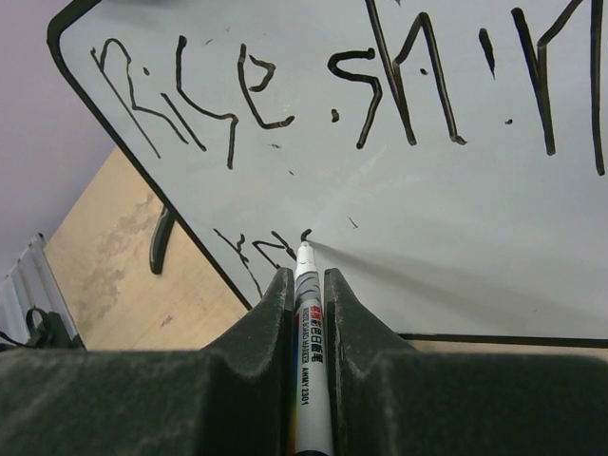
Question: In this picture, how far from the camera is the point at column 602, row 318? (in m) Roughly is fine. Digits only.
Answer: 0.17

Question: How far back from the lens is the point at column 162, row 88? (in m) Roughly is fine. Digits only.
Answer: 0.17

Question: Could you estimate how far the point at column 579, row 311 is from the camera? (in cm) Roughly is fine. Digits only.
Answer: 17

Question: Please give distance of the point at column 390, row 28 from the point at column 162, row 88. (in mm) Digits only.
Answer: 95

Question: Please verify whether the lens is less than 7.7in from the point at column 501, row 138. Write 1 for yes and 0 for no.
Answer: 1

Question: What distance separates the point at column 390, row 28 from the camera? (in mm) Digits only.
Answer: 123

